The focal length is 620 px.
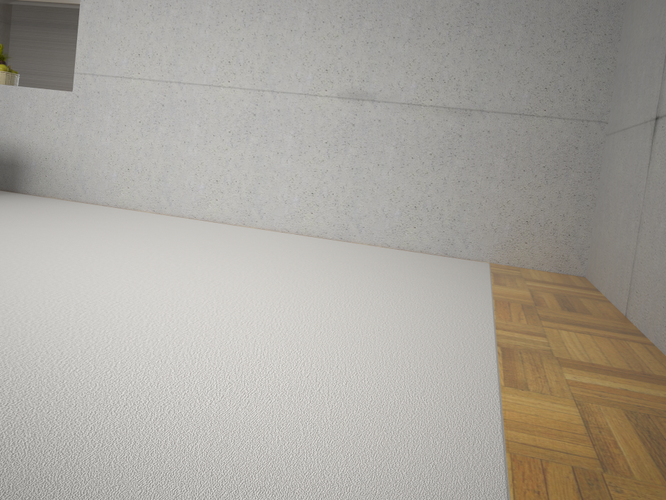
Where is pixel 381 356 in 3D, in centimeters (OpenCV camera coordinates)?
(17, 37, 224)

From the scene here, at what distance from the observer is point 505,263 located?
497 centimetres

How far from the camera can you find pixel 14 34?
10398mm

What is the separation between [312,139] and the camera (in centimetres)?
522

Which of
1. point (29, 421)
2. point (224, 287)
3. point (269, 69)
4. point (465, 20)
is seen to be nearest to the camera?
point (29, 421)

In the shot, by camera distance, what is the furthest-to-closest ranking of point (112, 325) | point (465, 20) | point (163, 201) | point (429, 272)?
point (163, 201) → point (465, 20) → point (429, 272) → point (112, 325)

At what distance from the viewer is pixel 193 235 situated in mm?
4550

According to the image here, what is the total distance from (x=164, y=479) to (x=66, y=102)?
17.3 ft

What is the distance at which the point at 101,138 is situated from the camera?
5.68 m

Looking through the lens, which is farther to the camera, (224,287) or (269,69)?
(269,69)

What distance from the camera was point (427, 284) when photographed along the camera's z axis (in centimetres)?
373

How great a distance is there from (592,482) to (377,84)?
4027 mm

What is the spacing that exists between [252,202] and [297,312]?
284cm

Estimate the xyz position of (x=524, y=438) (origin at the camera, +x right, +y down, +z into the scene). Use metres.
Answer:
(0.50, 0.49, 1.69)

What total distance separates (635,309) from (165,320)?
7.89 feet

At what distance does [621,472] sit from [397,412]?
0.56m

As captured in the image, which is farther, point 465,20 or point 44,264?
point 465,20

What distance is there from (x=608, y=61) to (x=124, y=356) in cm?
419

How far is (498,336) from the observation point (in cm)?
272

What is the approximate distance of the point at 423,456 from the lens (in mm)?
1514

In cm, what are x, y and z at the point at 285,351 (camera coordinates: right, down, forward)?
(-16, 34, 217)

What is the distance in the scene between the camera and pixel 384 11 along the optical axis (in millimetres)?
4960

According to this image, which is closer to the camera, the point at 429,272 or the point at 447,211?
the point at 429,272
